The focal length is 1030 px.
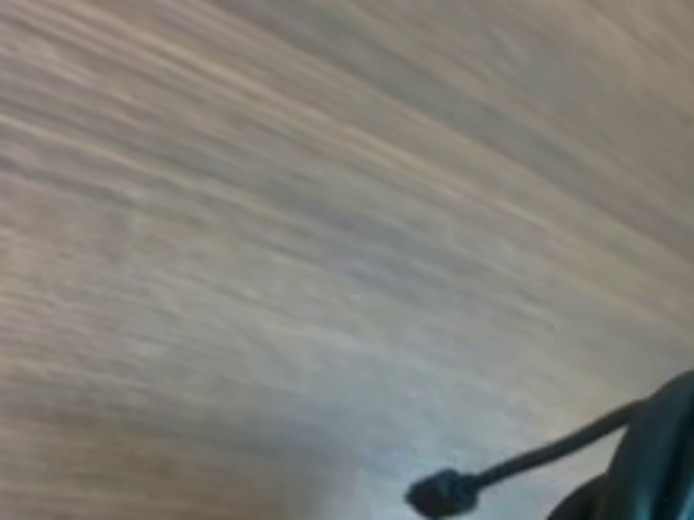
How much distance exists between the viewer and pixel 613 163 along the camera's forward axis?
0.347 meters

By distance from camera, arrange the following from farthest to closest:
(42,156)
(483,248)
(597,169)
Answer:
1. (597,169)
2. (483,248)
3. (42,156)

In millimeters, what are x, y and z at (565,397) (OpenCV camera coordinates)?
(70, 44, 322)

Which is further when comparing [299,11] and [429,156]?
[429,156]

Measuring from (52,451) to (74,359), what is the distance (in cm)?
1.9

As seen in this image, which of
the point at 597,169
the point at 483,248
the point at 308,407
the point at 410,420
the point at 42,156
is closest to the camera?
the point at 42,156

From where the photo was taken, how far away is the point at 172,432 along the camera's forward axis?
239mm

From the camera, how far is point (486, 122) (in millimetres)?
309

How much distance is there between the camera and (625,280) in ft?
1.135

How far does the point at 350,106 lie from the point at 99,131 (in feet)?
0.226

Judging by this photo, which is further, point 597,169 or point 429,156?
point 597,169

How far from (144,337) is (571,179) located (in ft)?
0.514

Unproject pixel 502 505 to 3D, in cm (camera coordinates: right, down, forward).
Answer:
(4.6, 7.3, 30.1)

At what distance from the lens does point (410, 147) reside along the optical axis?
0.953ft

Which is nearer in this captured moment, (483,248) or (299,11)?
(299,11)

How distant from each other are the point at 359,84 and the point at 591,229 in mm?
101

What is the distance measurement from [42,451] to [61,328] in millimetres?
25

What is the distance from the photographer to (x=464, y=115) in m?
0.304

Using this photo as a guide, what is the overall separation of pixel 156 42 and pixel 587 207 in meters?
0.153

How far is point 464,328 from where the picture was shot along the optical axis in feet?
0.973

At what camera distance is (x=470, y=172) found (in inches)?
11.96

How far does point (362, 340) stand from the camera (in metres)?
0.274

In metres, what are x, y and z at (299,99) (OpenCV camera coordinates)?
(-0.010, -0.039, 0.268)
